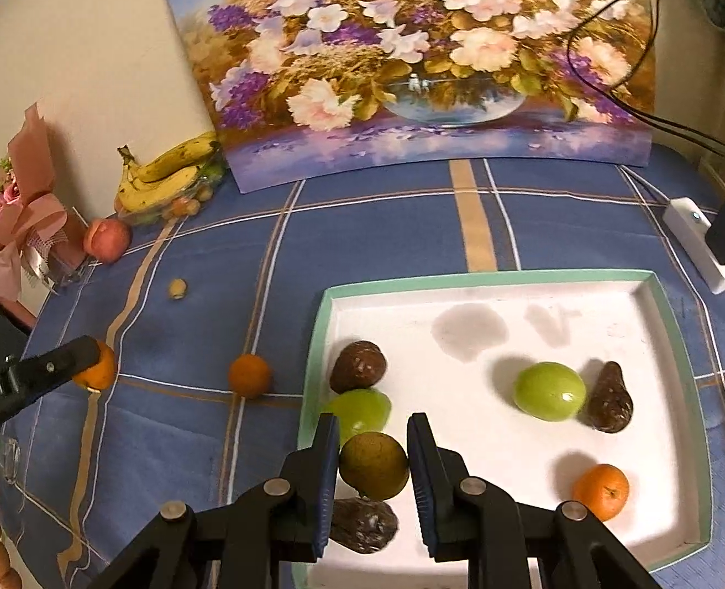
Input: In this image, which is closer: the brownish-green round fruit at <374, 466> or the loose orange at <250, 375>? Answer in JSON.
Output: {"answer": "brownish-green round fruit"}
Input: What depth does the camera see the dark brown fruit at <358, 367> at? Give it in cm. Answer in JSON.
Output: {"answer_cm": 22.9}
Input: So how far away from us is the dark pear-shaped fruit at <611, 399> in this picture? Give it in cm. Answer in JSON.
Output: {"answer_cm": 16.9}
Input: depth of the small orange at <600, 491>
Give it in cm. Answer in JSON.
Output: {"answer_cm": 13.7}
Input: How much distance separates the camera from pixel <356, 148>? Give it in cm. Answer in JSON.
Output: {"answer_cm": 40.2}
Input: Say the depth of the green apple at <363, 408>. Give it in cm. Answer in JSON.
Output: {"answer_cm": 20.8}
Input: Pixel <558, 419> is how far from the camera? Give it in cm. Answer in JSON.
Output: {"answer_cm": 18.0}
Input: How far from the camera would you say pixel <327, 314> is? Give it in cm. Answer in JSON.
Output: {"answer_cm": 27.4}
